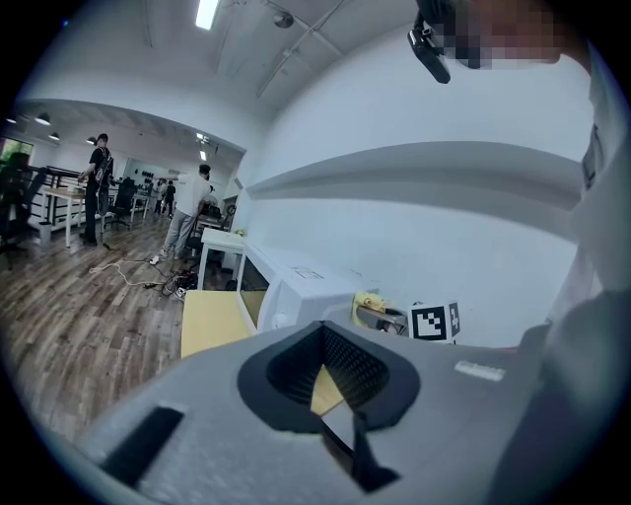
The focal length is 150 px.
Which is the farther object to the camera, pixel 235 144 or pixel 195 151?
pixel 195 151

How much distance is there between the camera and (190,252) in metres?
2.44

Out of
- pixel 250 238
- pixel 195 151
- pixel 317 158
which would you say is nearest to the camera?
pixel 317 158

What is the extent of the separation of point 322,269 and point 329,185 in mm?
631

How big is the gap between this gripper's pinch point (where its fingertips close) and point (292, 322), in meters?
0.17

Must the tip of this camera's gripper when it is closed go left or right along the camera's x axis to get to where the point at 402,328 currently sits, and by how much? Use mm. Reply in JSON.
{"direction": "right", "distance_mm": 138}

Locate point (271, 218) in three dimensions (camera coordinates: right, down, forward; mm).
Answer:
(-474, -330, 1456)

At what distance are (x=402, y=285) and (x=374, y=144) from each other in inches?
21.79

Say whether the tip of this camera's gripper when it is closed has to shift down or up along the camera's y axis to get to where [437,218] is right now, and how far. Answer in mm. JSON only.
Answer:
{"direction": "up", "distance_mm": 169}

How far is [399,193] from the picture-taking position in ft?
1.82

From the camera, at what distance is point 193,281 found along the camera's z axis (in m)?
1.52

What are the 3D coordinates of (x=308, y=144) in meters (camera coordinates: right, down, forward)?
(-0.069, -0.722, 0.882)

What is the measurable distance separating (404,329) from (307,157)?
3.228 ft

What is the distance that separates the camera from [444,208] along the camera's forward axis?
0.42 m

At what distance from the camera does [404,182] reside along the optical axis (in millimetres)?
542

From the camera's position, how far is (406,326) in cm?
21.4

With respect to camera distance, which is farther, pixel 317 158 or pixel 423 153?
pixel 317 158

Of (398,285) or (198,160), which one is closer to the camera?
(398,285)

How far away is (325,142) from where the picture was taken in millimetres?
734

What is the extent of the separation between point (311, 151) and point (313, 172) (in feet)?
0.43

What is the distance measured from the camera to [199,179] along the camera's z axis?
6.290 feet

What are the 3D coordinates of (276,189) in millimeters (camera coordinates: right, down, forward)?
(-449, -659, 1507)

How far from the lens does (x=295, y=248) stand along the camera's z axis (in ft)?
3.44

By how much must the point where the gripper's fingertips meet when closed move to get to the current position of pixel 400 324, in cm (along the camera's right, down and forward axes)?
(13.6, 7.4, 11.5)

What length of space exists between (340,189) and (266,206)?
1.10 meters

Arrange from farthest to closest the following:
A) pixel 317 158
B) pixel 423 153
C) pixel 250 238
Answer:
pixel 250 238
pixel 317 158
pixel 423 153

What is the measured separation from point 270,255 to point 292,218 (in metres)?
0.75
